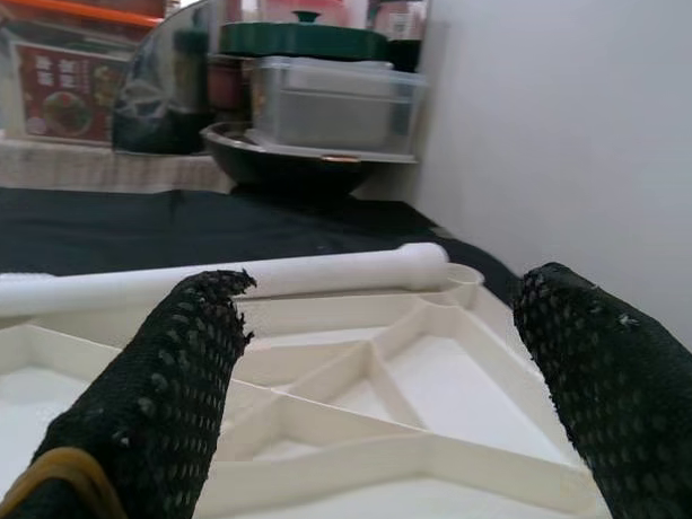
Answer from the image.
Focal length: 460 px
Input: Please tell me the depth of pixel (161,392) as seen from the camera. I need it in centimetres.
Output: Approximately 6.3 centimetres
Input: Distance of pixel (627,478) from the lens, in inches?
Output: Approximately 2.6 inches
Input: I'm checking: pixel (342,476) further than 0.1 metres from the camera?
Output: Yes
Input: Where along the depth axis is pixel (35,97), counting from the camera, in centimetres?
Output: Approximately 96.1 centimetres
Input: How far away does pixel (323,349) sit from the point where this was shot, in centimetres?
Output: Approximately 36.0 centimetres
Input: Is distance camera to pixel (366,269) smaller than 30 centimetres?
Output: No
